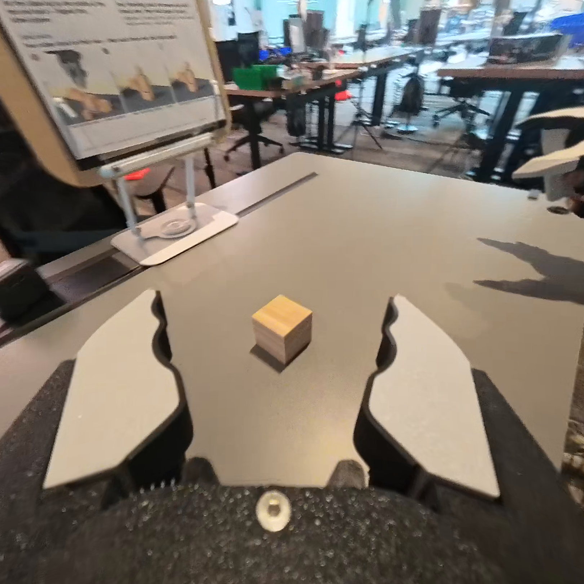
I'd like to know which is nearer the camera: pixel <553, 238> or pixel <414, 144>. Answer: pixel <553, 238>
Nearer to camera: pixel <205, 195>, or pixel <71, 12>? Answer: pixel <71, 12>
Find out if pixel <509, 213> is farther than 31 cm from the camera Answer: yep
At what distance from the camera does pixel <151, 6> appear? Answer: roughly 43.3 cm
